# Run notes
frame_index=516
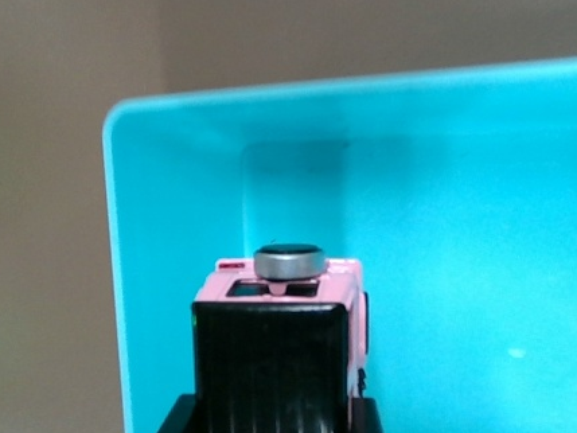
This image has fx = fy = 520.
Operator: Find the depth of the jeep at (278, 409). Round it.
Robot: 14 cm
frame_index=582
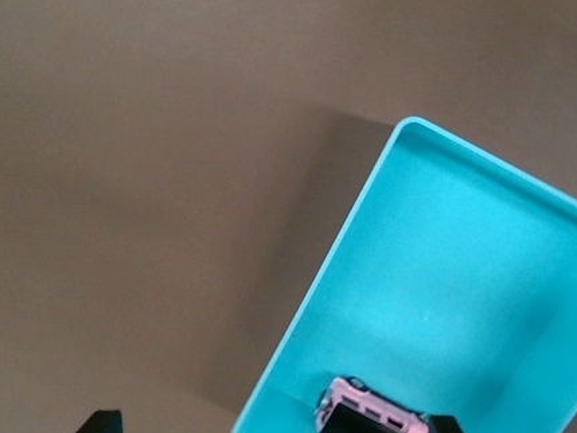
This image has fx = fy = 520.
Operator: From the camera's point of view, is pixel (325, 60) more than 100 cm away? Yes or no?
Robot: no
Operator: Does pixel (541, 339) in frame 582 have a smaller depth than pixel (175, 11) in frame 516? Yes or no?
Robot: no
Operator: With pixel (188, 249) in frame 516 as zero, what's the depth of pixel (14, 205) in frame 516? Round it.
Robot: 12 cm
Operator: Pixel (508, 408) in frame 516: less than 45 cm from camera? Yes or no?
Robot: yes
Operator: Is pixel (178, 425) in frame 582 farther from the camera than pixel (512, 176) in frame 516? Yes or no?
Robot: yes
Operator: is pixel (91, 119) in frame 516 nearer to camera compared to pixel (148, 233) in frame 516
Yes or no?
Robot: no
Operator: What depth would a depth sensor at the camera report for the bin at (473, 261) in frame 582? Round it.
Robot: 49 cm
